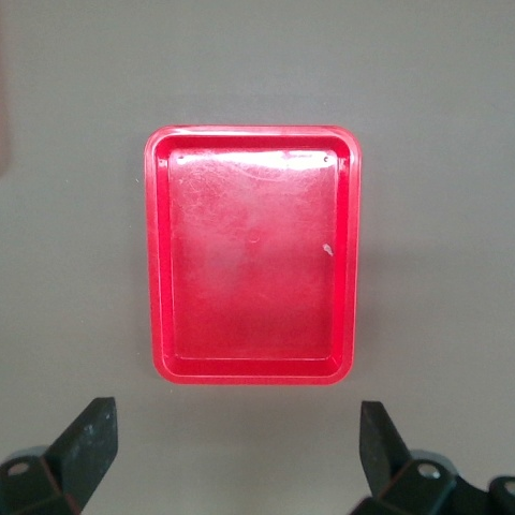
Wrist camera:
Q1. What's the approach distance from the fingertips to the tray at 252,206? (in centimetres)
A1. Approximately 39.2 centimetres.

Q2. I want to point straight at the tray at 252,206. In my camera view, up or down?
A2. It has to go up to point at the tray at 252,206.

